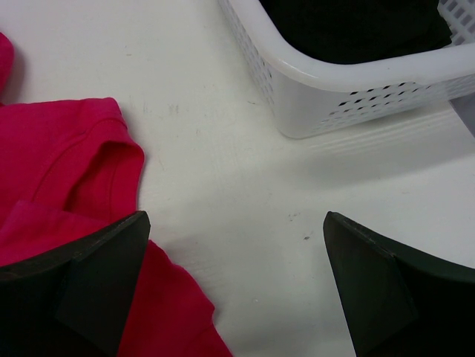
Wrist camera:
Prompt: Judging by the image, which way, down or up, should the basket seen at (315,97) go to reach the red cloth seen at (71,161)?
Response: down

Prompt: Which direction, right or left, would a robot push the basket seen at (315,97) to get it to the red cloth seen at (71,161)?
Response: left

